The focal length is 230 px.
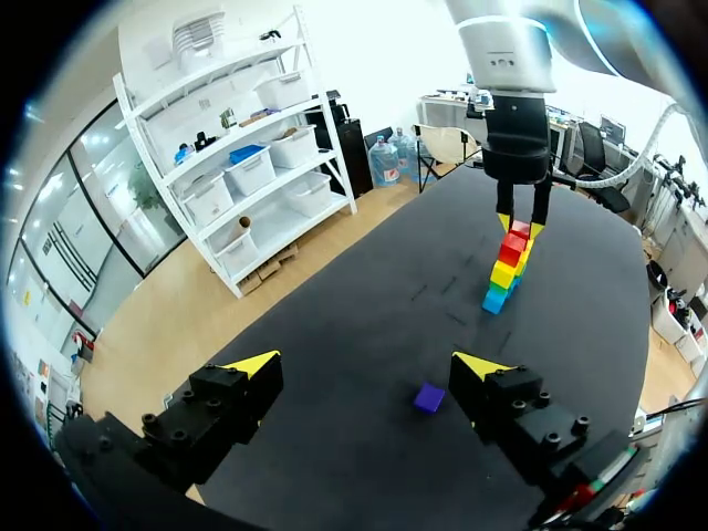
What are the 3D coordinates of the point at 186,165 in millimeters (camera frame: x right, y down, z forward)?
(-964, -569, 890)

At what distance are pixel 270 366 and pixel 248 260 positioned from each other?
153.5 centimetres

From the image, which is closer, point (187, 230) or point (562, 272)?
point (562, 272)

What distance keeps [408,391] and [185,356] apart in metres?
1.669

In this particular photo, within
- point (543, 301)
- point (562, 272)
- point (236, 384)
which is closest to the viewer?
point (236, 384)

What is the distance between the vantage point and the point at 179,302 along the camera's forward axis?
157.4 cm

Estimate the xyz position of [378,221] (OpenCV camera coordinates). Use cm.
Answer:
(10.9, -37.0, 174.8)

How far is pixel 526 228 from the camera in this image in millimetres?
272

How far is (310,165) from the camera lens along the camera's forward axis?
1404 millimetres

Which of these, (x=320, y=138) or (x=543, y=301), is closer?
(x=543, y=301)

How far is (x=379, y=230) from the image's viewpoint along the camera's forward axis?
1.667ft

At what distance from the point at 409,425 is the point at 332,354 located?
15.5 centimetres

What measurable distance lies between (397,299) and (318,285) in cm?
15.2

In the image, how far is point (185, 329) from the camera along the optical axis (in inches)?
53.82

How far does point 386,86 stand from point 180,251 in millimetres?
3010

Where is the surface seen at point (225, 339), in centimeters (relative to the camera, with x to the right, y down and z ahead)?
(-90.1, 44.3, 126.6)

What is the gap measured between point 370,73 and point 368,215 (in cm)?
153.8

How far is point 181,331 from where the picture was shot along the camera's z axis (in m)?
1.352

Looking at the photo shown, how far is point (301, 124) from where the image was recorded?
5.201ft

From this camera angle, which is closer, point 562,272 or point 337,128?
point 562,272

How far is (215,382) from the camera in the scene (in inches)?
2.37

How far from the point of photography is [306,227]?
1.635m

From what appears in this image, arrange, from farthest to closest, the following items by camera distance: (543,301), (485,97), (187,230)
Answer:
(485,97), (187,230), (543,301)
